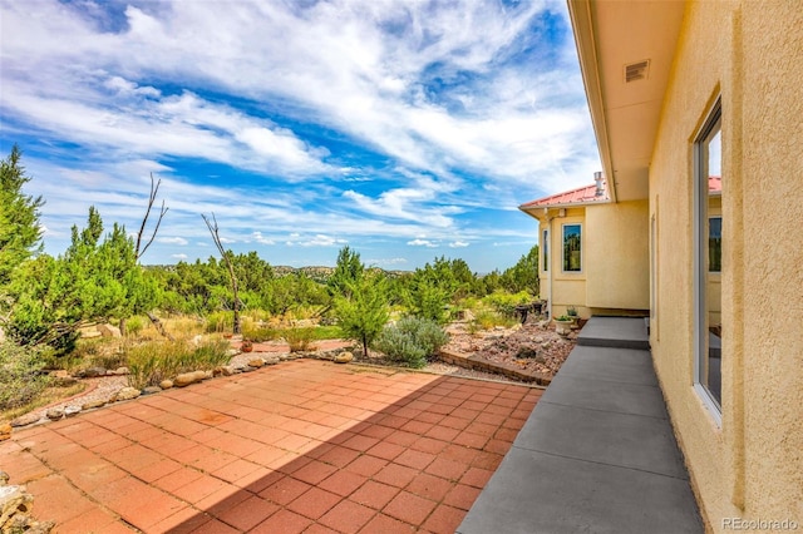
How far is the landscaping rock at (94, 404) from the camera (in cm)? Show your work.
Edges: (81, 406), (107, 401)
Physical span ≈ 37.9 cm
Span in pixels = √((107 - 81)² + (406 - 401)²) = 26 px
Focal length ≈ 380 px
Depth = focal length · physical span / span in pixels = 380 · 37.9 / 26 = 553.9 cm
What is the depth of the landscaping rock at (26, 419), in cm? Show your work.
Edges: (11, 424), (41, 416)
Physical span ≈ 41.1 cm
Span in pixels = √((41 - 11)² + (424 - 416)²) = 31 px
Depth = focal length · physical span / span in pixels = 380 · 41.1 / 31 = 503.8 cm
